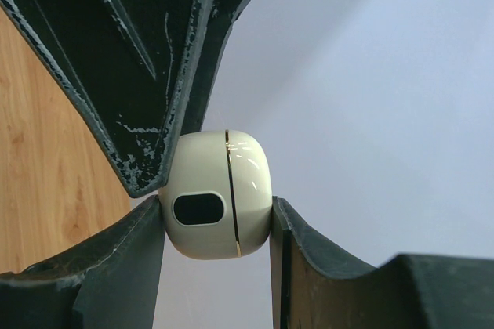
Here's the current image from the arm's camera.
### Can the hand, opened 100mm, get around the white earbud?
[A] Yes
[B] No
[A] Yes

